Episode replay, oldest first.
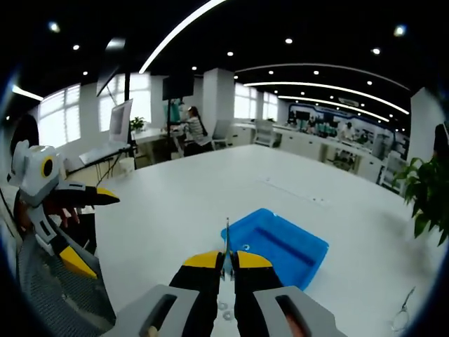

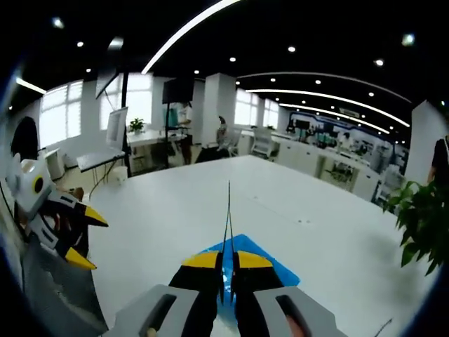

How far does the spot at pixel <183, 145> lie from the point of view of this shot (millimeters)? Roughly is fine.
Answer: around 2535 mm
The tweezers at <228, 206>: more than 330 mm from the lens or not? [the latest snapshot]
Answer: yes
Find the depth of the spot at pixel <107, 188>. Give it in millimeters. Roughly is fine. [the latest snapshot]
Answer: around 504 mm
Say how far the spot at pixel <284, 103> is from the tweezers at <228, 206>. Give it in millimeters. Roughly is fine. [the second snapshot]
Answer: around 6299 mm
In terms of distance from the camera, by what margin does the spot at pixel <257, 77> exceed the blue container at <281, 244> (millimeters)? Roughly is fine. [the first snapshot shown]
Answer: around 4161 mm
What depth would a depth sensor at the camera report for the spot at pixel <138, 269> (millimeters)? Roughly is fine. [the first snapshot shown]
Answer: around 198 mm
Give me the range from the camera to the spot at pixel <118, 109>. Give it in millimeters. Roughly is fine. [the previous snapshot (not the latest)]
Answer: around 617 mm
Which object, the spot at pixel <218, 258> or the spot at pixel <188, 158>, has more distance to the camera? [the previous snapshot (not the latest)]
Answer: the spot at pixel <188, 158>
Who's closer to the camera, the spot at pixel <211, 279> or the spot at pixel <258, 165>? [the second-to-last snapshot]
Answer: the spot at pixel <211, 279>
